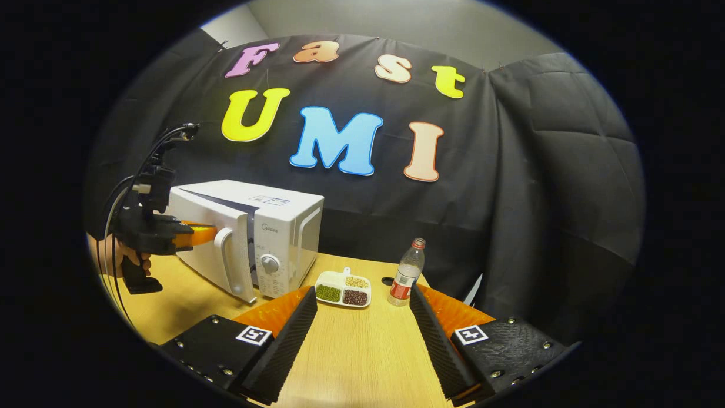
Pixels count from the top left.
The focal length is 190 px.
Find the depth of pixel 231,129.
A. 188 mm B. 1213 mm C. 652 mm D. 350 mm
C.
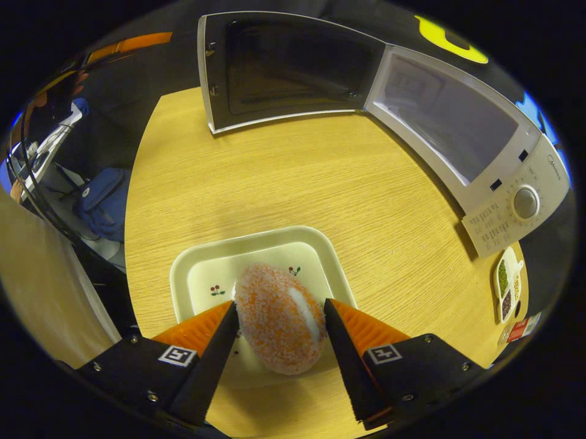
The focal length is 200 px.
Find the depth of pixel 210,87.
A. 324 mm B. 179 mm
B.
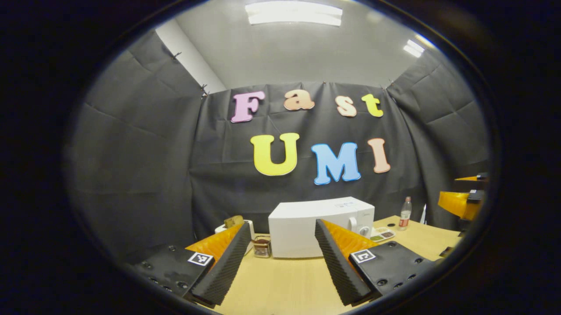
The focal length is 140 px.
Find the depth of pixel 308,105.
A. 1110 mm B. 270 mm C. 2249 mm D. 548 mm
A.
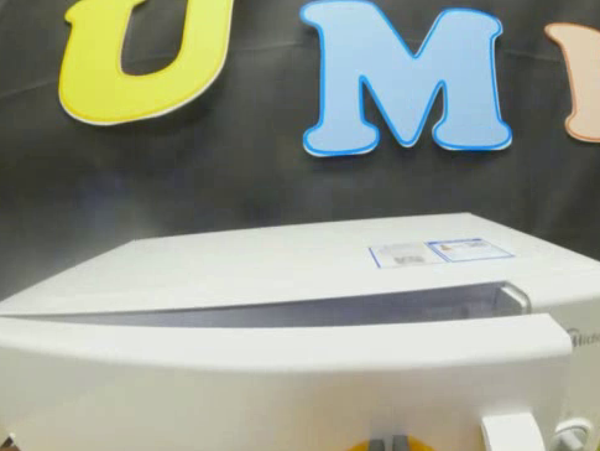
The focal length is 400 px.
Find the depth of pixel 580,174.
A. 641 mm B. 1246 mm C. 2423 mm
A.
